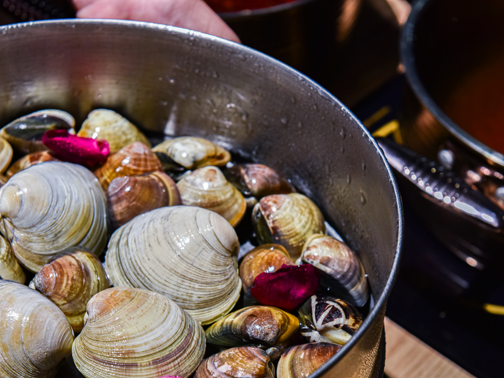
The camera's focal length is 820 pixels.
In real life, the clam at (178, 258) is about 7 cm long.
